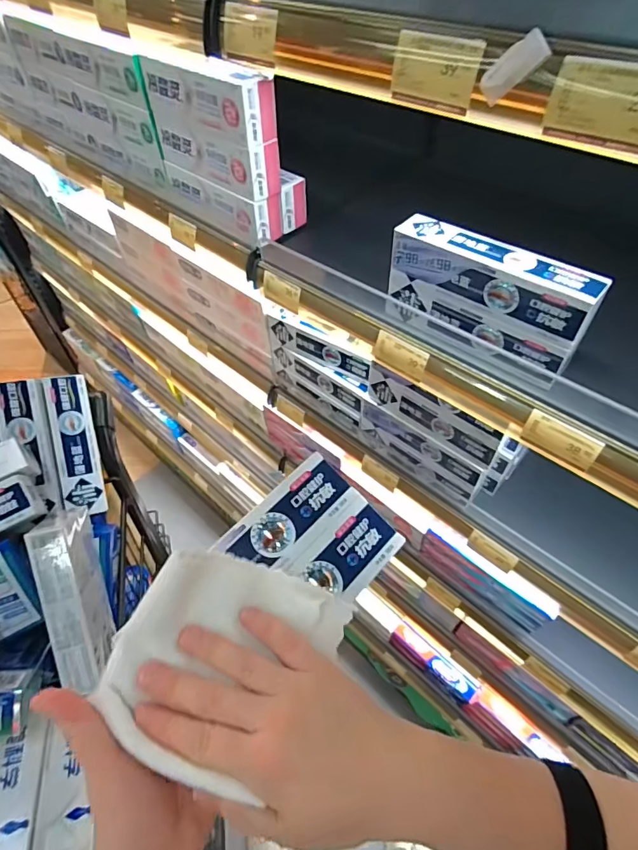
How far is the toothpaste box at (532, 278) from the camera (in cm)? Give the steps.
Edges: (393, 240), (595, 315)
Actual span ≈ 19.8 cm
Span in pixels = sqrt((595 - 393)^2 + (315 - 240)^2) = 215 px
Focal length ≈ 450 px
Depth = focal length * actual span / span in pixels = 450 * 19.8 / 215 = 41.4 cm
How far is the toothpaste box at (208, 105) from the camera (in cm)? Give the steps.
Edges: (143, 81), (275, 111)
Actual span ≈ 16.0 cm
Span in pixels = sqrt((275 - 143)^2 + (111 - 81)^2) = 135 px
Depth = focal length * actual span / span in pixels = 450 * 16.0 / 135 = 53.3 cm
